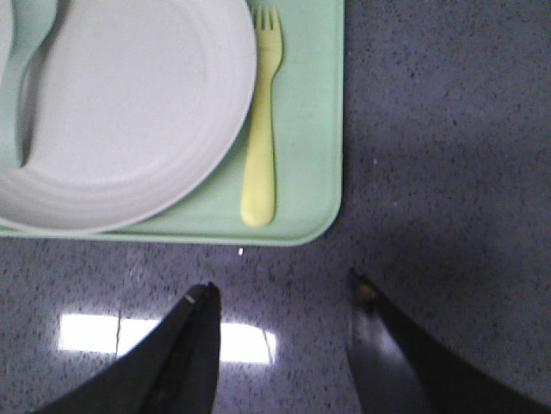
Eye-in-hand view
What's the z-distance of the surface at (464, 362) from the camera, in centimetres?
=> 7.5 cm.
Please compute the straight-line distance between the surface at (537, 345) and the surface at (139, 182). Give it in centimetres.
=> 27.2 cm.
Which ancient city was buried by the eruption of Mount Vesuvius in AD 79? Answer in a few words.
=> The Roman city of Pompeii
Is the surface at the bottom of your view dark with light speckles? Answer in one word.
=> Yes
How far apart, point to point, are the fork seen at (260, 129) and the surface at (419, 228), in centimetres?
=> 12.2 cm.
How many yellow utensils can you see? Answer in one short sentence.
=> You can see one yellow utensil.
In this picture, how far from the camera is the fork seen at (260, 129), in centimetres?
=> 28.2 cm.
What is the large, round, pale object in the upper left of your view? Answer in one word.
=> Plate
